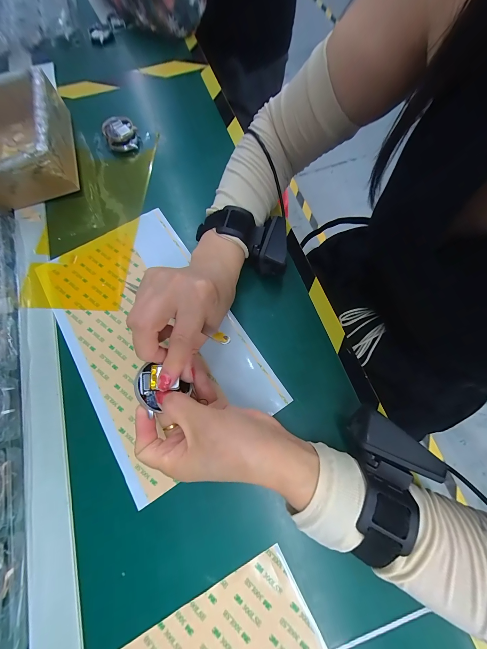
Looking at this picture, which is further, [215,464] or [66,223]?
[66,223]

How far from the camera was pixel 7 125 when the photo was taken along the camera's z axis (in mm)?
389

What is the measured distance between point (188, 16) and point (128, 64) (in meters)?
0.148

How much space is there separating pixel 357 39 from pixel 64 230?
0.402m

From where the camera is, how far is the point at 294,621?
199 mm

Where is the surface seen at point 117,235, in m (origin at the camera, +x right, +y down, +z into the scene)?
(-0.163, -0.114, 0.333)

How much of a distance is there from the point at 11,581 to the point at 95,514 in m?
0.072

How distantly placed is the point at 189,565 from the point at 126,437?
11.9 cm

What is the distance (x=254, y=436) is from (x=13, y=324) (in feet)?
0.954

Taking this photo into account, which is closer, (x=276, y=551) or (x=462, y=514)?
(x=462, y=514)

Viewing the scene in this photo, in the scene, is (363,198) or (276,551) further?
(363,198)

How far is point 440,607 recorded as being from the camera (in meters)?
0.163

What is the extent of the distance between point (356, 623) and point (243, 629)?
3.45 inches

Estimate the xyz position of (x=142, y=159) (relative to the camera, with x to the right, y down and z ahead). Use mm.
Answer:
(-160, -261, 409)

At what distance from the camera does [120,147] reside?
38.0 cm

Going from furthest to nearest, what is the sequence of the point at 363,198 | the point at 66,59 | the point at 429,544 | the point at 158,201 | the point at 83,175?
1. the point at 363,198
2. the point at 66,59
3. the point at 83,175
4. the point at 158,201
5. the point at 429,544

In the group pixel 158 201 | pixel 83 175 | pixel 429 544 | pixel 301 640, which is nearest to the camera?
pixel 429 544

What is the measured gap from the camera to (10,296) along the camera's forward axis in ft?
0.973

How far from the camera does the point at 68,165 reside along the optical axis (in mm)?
334

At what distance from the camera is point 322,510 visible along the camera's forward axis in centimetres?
17.1

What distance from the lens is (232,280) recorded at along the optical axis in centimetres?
25.1

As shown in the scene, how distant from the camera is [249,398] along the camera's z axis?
0.860ft

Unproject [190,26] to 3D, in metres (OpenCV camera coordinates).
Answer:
(-0.105, -0.586, 0.508)
